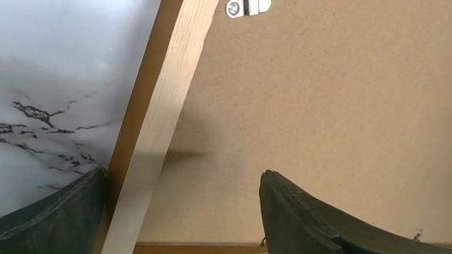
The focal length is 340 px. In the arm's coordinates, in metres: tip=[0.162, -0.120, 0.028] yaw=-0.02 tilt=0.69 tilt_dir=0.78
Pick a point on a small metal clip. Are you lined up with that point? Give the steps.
Small metal clip: pixel (255, 4)
Spot straight below the gripper: (169, 164)
Gap right in the image ≈ 0.045 m
Gap up in the image ≈ 0.071 m
Image right, in the arm's axes = (cos(yaw), sin(yaw)) = (cos(-0.02), sin(-0.02)) = (1.000, -0.020)
Image up, in the arm's axes = (-sin(yaw), cos(yaw)) = (0.020, 1.000)
Move = gap right × image right + gap up × image up = 0.045 × (1.000, -0.020) + 0.071 × (0.020, 1.000) = (0.046, 0.070) m
New position = tip + move = (0.162, -0.120) + (0.046, 0.070) = (0.208, -0.050) m
Distance to move = √(0.046² + 0.070²) = 0.084 m
Lined up (within 0.02 m)? 0.084 ≥ 0.02, so no
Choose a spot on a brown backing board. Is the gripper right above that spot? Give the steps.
Brown backing board: pixel (339, 90)
Spot straight below the gripper: (169, 164)
Gap right in the image ≈ 0.112 m
Gap up in the image ≈ 0.022 m
Image right, in the arm's axes = (cos(yaw), sin(yaw)) = (cos(-0.02), sin(-0.02)) = (1.000, -0.020)
Image up, in the arm's axes = (-sin(yaw), cos(yaw)) = (0.020, 1.000)
Move = gap right × image right + gap up × image up = 0.112 × (1.000, -0.020) + 0.022 × (0.020, 1.000) = (0.112, 0.020) m
New position = tip + move = (0.162, -0.120) + (0.112, 0.020) = (0.274, -0.100) m
Distance to move = √(0.112² + 0.020²) = 0.114 m
Lined up (within 0.02 m)? 0.114 ≥ 0.02, so no
